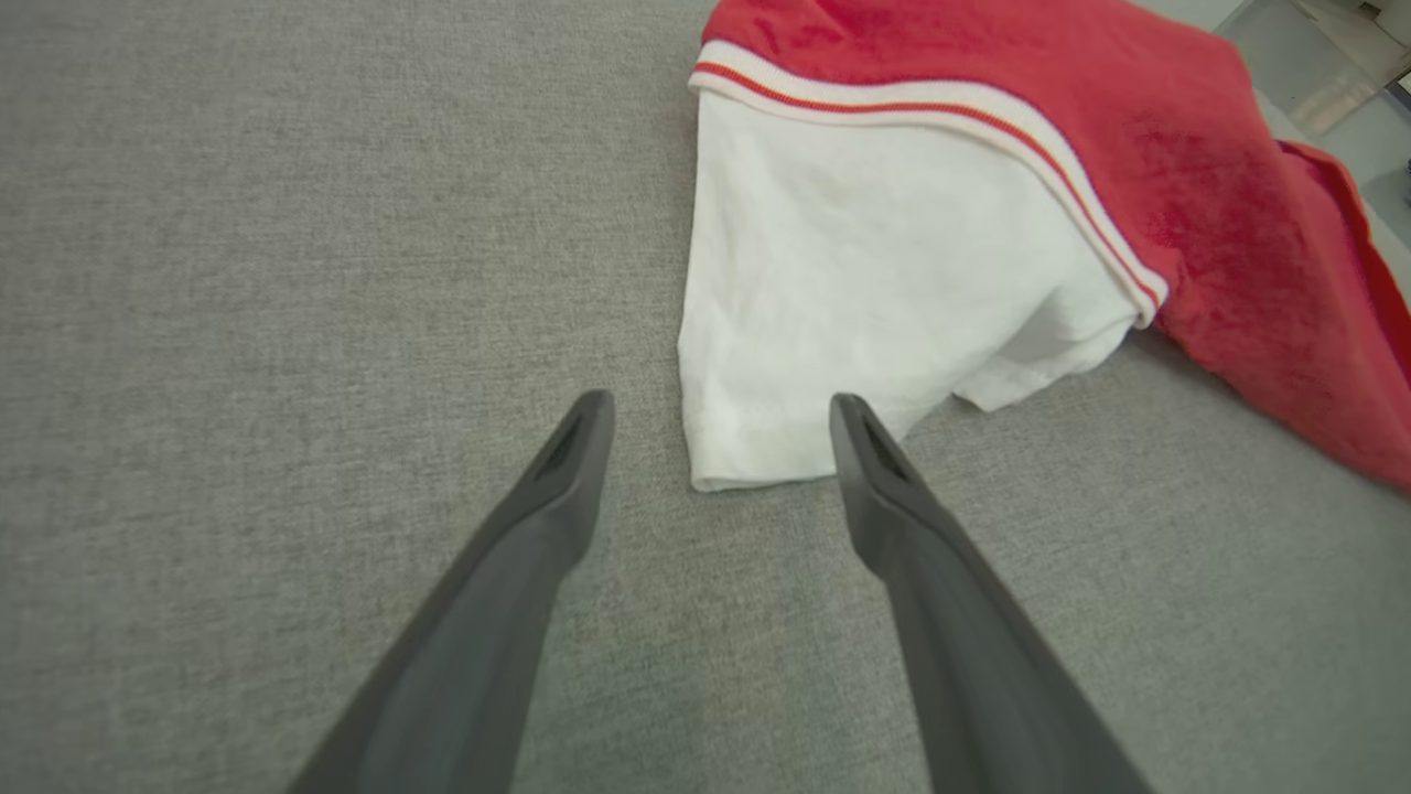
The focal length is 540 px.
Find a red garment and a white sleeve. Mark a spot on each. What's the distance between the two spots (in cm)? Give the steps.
Red garment: at (1231, 207), depth ≈ 15.4 cm
White sleeve: at (898, 282), depth ≈ 13.7 cm
Difference across the image ≈ 11.1 cm
Depth difference = 15.4 − 13.7 = 1.7 cm
Straight-line distance = √(difference across the image² + depth difference²) = √(11.1² + 1.7²) = 11.2 cm
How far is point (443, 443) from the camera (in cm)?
11.7
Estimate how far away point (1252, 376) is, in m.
0.190
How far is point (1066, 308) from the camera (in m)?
0.138
